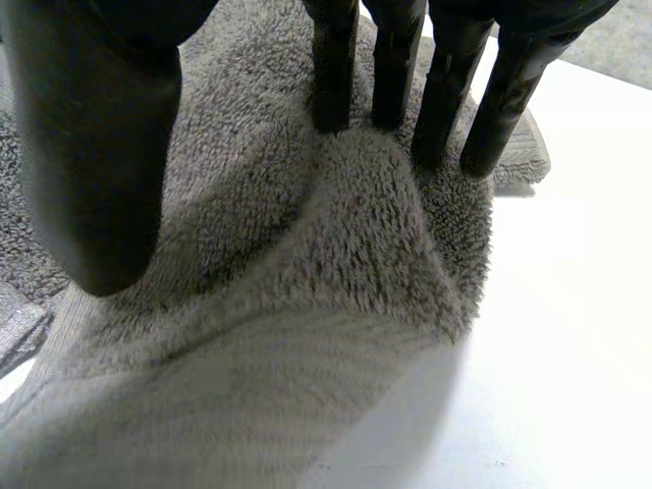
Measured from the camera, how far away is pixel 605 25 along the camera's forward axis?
56.9 cm

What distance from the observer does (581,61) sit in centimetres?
60.2

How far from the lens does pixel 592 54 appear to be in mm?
592
